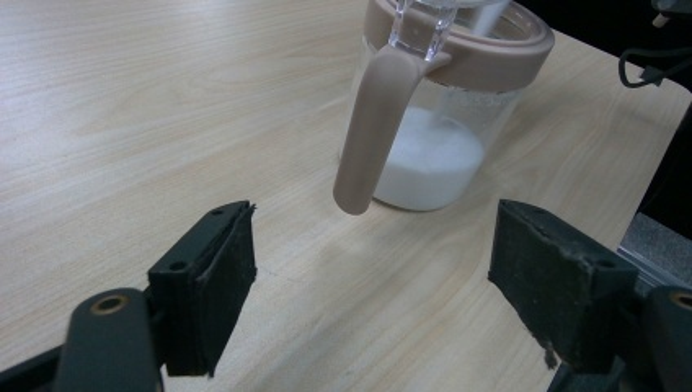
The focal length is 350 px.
Input: Checking: how far is the point at (155, 224) from my camera right now, in centimetres? A rough figure will do.
Output: about 16 cm
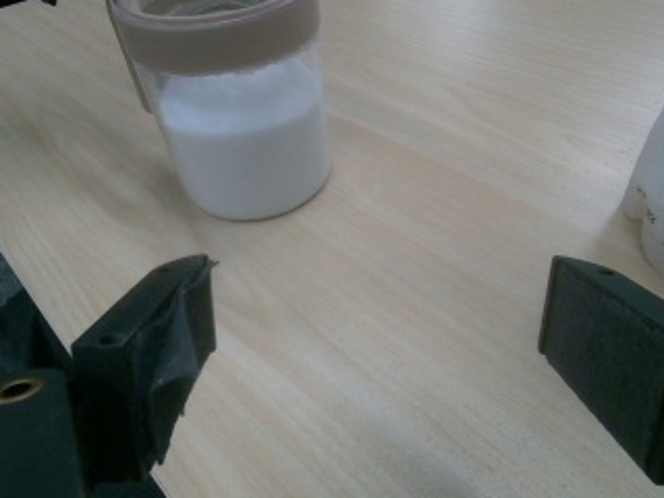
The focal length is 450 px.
Input: Checking: how far is the point at (598, 40) from my camera right now, in centimetres? A rough figure will do.
Output: about 33 cm
